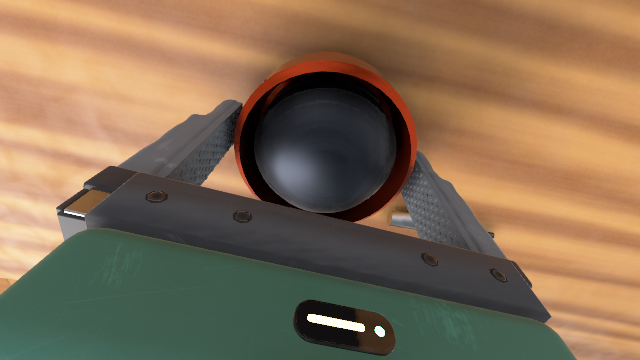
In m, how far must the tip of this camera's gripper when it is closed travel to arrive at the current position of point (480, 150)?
0.122

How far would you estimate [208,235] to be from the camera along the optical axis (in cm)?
6.1

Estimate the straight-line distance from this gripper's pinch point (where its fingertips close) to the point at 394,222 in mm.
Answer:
97

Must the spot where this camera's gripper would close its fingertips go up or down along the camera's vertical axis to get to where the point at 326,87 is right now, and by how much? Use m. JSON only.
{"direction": "up", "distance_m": 0.020}

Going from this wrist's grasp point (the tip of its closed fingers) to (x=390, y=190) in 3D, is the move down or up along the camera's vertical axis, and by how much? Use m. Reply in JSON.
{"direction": "down", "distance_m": 0.031}

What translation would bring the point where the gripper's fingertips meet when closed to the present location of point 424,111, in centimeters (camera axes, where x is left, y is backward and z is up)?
(-7.2, -1.1, 2.4)

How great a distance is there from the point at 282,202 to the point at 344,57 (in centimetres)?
9.4

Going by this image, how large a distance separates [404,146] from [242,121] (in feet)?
0.297

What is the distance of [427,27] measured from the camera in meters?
0.169

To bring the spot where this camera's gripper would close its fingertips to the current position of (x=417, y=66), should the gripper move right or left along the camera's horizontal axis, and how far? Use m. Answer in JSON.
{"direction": "right", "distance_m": 0.061}

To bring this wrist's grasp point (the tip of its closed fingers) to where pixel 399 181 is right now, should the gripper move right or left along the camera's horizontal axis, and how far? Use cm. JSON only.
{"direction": "right", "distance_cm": 4.3}

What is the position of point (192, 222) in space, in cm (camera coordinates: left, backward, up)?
(2.9, -6.2, -1.0)

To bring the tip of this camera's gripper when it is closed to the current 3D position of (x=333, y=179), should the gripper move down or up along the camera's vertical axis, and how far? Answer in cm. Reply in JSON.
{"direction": "down", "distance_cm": 2.5}

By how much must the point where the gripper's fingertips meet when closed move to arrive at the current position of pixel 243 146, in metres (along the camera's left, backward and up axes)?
(0.046, 0.029, -0.006)

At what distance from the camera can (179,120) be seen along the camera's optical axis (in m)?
0.205

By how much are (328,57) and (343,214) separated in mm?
95

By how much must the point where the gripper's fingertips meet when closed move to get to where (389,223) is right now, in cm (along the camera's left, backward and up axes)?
(-5.7, -5.0, -6.2)

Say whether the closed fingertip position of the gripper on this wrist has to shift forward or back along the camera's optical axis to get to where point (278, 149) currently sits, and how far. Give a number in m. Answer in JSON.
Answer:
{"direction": "back", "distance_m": 0.048}

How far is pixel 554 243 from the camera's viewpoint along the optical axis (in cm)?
25.5

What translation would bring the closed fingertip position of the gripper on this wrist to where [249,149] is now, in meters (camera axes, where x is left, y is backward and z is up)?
(0.045, 0.017, -0.006)
